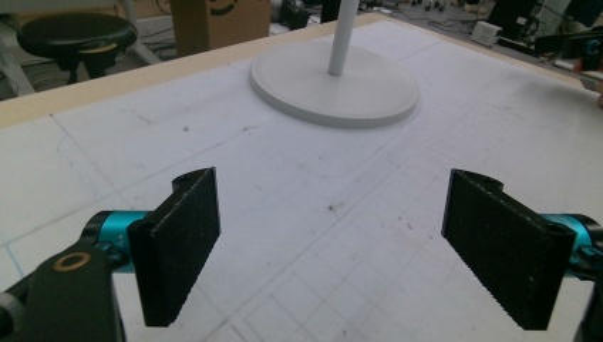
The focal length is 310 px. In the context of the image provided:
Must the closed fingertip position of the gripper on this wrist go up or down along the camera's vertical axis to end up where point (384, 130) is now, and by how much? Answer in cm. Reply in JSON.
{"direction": "up", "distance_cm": 5.0}

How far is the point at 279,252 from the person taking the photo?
0.199 metres

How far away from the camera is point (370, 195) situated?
247 mm

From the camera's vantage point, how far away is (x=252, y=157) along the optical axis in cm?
26.6

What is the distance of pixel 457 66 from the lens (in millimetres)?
484

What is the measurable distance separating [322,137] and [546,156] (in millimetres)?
238

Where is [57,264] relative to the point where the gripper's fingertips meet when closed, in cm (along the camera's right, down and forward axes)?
(-5.7, 1.1, -5.4)

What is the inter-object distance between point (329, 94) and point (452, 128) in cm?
14.2

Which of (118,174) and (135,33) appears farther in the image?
(135,33)

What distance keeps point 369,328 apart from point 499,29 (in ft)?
11.417

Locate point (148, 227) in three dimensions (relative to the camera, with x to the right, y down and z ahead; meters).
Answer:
(-0.033, 0.012, 0.066)

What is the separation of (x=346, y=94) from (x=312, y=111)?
0.059 metres

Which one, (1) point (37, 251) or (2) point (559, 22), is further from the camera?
(2) point (559, 22)

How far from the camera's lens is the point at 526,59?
2.700m

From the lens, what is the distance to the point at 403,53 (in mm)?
501

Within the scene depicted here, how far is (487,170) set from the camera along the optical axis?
0.289 metres

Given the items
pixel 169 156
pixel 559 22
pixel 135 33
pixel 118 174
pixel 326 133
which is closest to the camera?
pixel 118 174

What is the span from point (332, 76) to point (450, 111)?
14.8 centimetres

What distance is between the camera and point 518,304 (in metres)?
0.071

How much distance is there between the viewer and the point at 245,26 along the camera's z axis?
182.3 centimetres

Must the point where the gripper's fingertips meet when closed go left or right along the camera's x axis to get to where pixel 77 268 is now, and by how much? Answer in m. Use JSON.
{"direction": "left", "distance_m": 0.052}

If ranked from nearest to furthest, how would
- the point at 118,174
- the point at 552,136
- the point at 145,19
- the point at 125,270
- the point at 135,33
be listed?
the point at 125,270
the point at 118,174
the point at 552,136
the point at 135,33
the point at 145,19

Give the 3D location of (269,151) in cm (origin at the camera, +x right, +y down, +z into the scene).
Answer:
(-2.8, -1.7, 27.4)

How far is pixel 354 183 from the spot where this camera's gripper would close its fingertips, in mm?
147

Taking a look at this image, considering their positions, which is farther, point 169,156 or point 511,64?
point 511,64

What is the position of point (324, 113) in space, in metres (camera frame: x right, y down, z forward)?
(0.023, -0.058, 0.312)

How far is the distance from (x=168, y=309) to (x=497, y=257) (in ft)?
0.266
